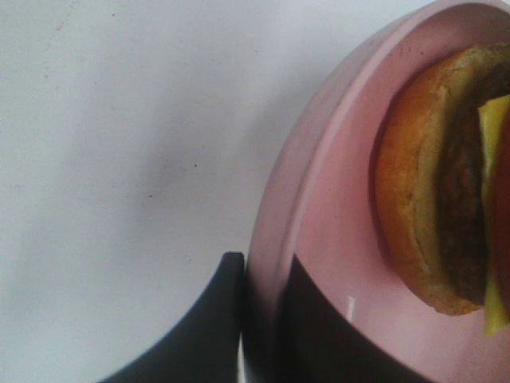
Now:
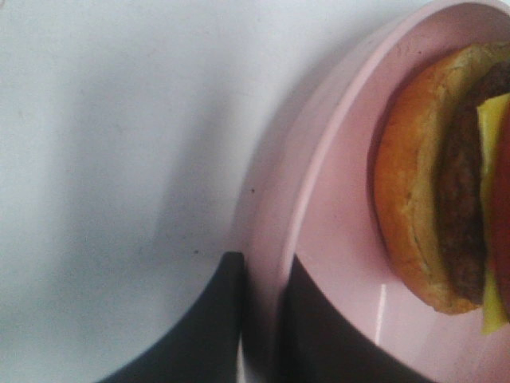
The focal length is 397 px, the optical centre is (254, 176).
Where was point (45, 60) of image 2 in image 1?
[74, 61]
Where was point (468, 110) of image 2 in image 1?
moved
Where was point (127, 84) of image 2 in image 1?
[118, 82]
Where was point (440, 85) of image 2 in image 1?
moved
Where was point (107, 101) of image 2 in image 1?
[104, 89]
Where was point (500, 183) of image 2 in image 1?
moved
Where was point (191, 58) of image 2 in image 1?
[160, 74]
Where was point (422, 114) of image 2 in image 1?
moved
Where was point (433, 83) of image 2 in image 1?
moved
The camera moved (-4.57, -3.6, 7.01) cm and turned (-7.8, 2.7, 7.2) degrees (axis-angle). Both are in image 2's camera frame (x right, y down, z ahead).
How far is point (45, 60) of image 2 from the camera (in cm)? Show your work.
Same point in image 1: (74, 61)
Lens distortion: small
Corrected for the turn = (74, 61) rotated by (7.8, -2.7, -7.2) degrees = (24, 23)
Shift in y = 23 - 60 = -37 px
Pixels from centre = 23 - 176 = -153 px
Depth = (focal length · move down - pixels from centre · move ahead) / shift = (397 · (-3.6) - (-153) · 7.01) / (-37) = (-1429.2 - (-1072.53)) / (-37) = -356.67 / (-37) = 9.6 cm
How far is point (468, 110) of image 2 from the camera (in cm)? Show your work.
Same point in image 1: it moved, so can't triangulate
Depth by eye ≈ 12.9 cm
